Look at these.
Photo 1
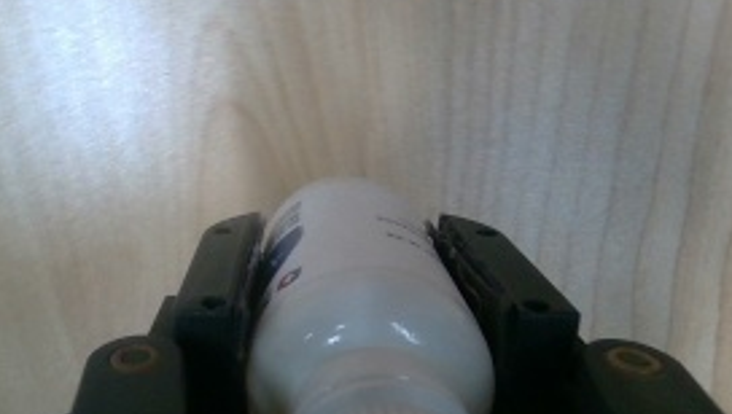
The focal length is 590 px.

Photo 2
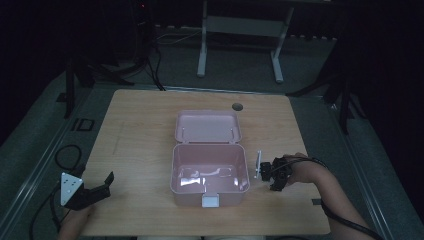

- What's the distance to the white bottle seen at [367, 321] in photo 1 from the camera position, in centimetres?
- approximately 7.0 cm
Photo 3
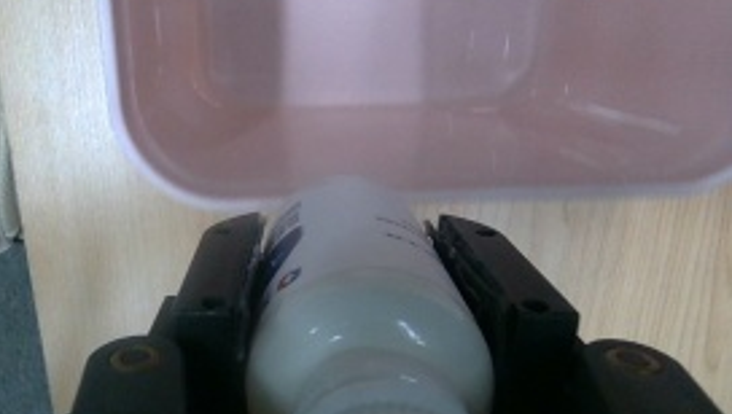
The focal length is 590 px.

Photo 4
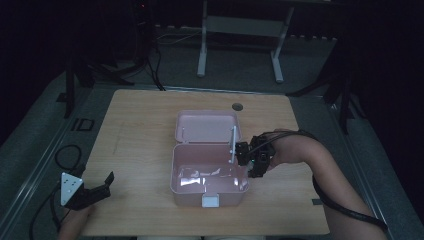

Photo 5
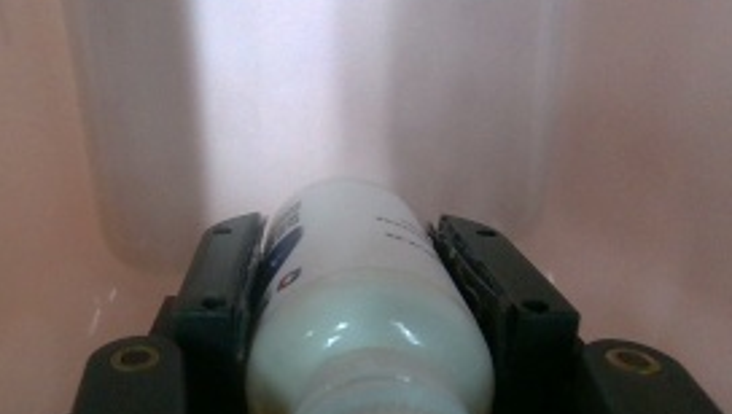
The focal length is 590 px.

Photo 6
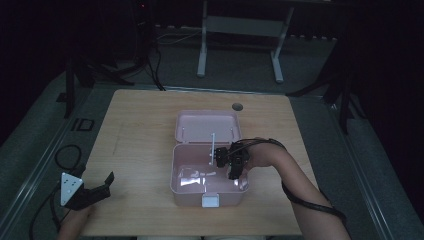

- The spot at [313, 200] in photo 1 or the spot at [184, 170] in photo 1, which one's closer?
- the spot at [313, 200] in photo 1
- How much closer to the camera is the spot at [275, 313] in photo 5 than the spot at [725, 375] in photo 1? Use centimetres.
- 9.1 cm
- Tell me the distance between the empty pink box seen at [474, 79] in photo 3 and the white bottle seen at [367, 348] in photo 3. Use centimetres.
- approximately 21.2 cm
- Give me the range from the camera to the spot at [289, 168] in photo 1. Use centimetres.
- approximately 12.5 cm
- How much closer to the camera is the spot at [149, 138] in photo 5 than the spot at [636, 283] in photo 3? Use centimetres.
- 13.6 cm
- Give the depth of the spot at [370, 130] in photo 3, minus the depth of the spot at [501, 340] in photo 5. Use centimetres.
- 17.5 cm
